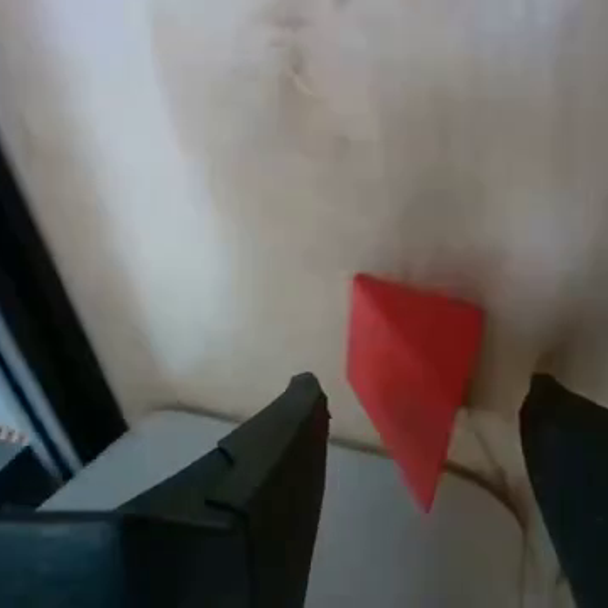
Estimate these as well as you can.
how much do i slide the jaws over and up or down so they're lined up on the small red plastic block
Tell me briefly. 0.1 inches to the left and 0.2 inches up.
